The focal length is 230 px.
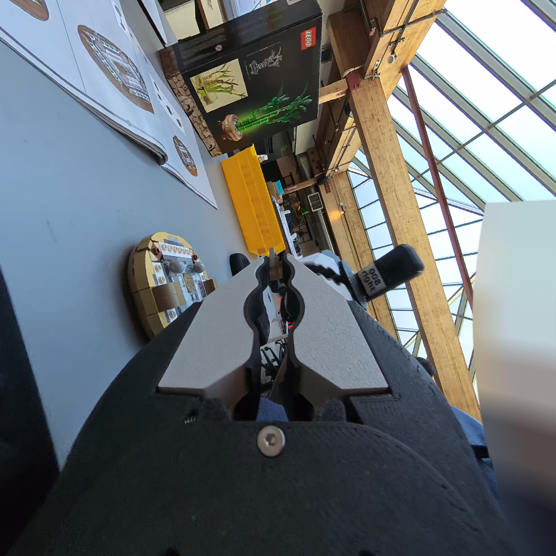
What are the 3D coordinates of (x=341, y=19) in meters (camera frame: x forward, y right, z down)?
(4.265, 1.162, -4.720)

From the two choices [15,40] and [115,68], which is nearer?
[15,40]

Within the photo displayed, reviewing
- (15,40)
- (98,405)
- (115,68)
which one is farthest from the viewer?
(115,68)

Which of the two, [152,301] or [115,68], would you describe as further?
[115,68]

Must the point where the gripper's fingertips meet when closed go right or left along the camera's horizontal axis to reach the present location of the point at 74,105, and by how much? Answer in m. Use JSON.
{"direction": "left", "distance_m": 0.131}

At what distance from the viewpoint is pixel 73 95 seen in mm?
150

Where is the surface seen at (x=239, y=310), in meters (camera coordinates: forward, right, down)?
(0.091, -0.015, 0.013)

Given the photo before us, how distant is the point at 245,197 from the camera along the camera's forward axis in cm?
64.8

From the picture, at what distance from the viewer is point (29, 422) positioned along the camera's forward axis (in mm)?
65

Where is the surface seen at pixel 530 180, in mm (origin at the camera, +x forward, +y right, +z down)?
(4414, 4781, -1844)

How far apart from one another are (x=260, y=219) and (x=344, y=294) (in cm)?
43.7

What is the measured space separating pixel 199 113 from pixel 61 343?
484 mm

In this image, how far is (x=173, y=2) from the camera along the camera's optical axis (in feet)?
11.07

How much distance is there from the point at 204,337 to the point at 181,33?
4.98 m

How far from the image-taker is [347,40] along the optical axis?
168.50 inches

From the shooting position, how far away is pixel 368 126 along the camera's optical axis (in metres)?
4.37

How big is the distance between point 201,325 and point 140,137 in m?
0.20

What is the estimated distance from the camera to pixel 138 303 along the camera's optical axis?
0.14m

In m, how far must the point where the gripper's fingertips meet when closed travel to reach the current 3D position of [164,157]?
0.18

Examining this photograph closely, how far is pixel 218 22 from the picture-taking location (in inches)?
152.58

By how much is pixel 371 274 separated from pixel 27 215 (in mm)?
332

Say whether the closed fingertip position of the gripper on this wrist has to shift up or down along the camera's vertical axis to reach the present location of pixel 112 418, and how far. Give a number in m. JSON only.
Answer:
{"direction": "down", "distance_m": 0.049}

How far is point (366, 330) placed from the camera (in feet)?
0.27

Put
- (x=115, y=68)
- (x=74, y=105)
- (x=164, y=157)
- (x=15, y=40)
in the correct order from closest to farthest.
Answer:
(x=15, y=40) → (x=74, y=105) → (x=115, y=68) → (x=164, y=157)

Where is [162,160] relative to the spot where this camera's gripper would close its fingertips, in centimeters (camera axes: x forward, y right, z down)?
(9.0, -11.9, -10.8)

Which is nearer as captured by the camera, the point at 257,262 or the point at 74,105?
the point at 257,262

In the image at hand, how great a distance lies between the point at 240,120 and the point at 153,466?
567mm
